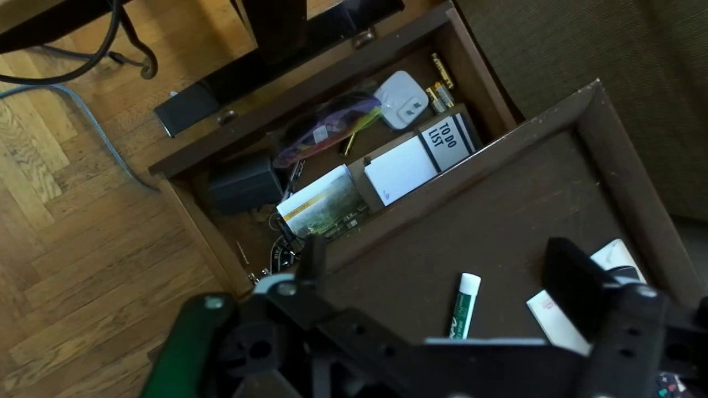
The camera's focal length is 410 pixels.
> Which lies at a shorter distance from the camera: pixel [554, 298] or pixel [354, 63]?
pixel [554, 298]
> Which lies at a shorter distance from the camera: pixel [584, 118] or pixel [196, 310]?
pixel [196, 310]
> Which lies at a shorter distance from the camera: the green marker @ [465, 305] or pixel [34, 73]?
the green marker @ [465, 305]
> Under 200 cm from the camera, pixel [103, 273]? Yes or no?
yes
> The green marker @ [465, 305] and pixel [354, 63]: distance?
around 28.2 cm
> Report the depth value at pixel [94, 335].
around 103.5 cm
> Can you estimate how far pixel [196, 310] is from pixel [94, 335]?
around 116.7 cm
